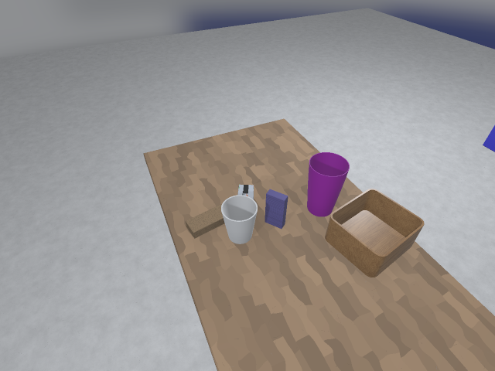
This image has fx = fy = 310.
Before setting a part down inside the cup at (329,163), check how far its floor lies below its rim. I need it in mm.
145 mm
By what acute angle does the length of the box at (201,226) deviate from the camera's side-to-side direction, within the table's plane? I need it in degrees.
34 deg
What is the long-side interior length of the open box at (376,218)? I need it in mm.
152 mm
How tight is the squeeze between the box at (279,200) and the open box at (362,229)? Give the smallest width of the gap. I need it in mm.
101 mm
